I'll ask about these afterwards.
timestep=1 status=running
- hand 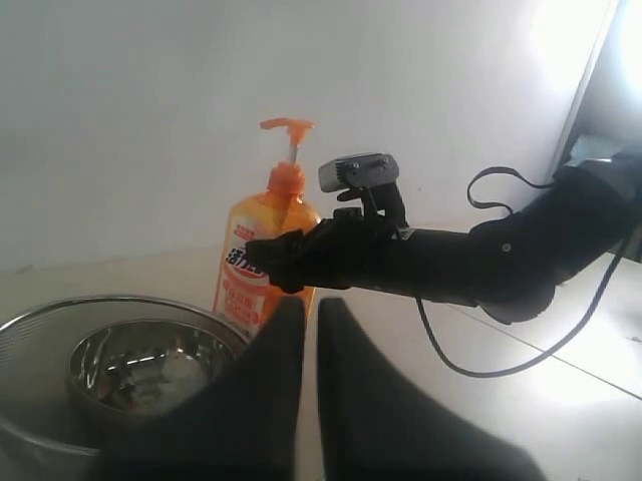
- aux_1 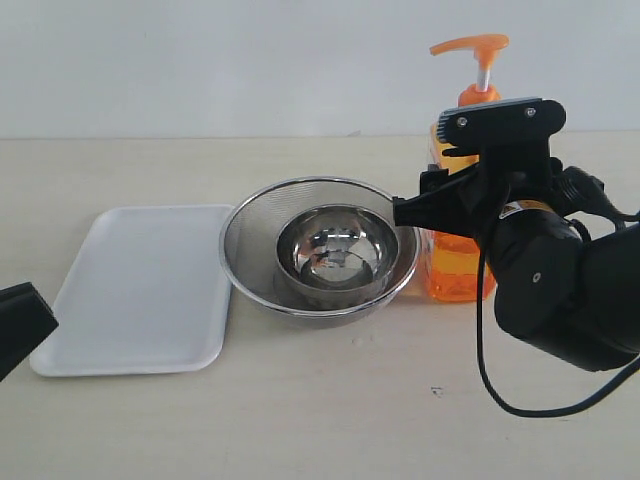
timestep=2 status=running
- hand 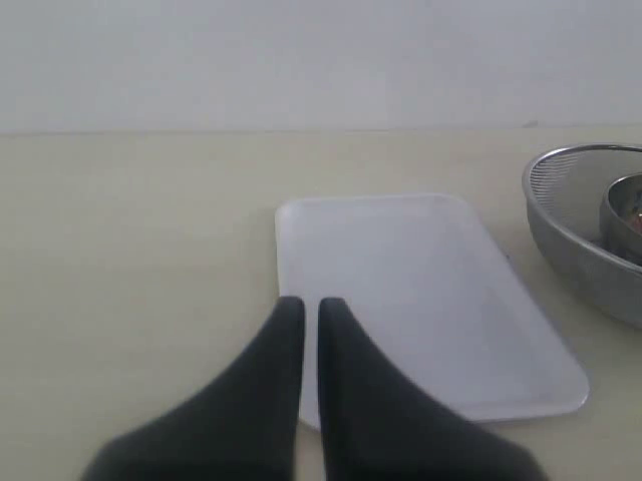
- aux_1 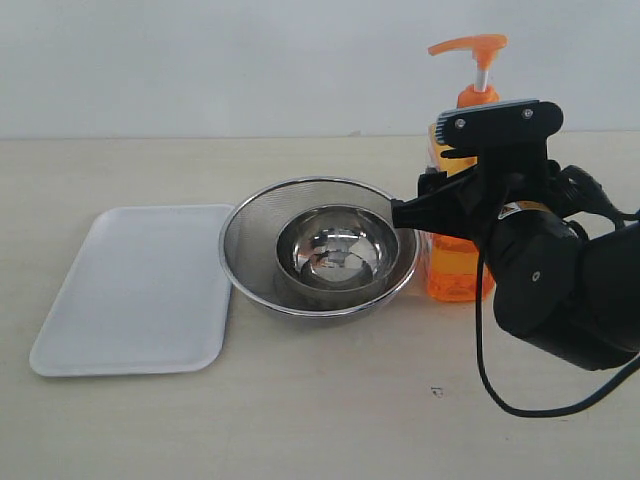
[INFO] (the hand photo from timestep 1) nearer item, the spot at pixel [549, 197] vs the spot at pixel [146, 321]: The spot at pixel [549, 197]
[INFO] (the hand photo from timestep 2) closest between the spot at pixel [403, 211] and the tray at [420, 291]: The tray at [420, 291]
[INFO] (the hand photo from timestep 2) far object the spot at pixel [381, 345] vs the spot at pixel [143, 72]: The spot at pixel [143, 72]
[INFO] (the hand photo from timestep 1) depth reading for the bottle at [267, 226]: 19.1 in
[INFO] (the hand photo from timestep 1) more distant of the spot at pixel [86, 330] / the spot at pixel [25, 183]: The spot at pixel [25, 183]
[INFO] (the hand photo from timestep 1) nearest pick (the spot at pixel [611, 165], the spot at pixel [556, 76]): The spot at pixel [611, 165]
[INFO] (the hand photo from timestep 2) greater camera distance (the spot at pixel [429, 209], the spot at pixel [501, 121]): The spot at pixel [501, 121]
